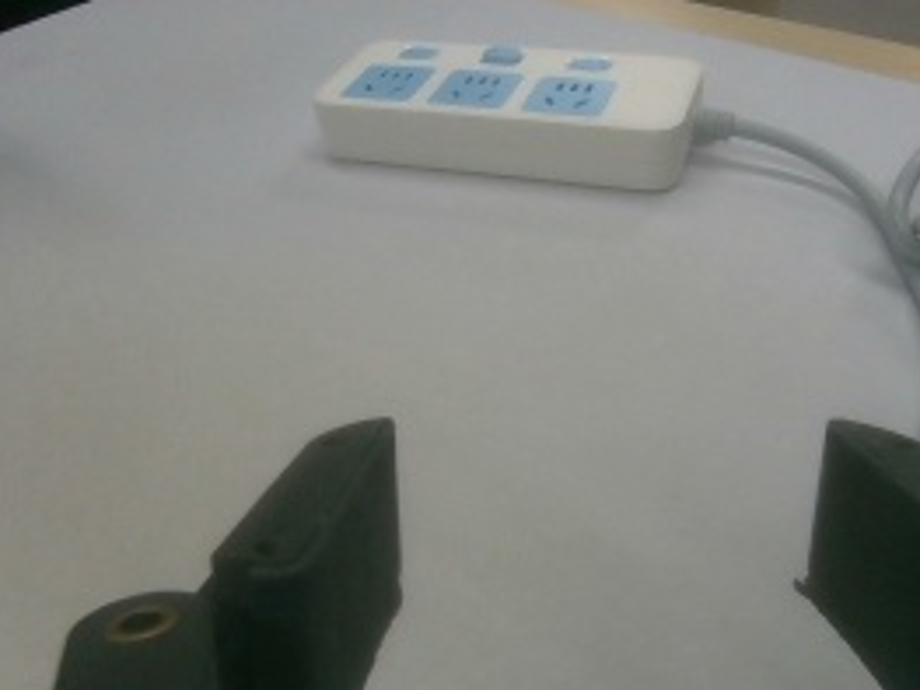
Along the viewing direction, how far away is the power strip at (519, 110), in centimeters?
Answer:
31.5 centimeters.
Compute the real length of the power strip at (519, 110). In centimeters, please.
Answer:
I'd put the power strip at (519, 110) at 16.3 centimeters.
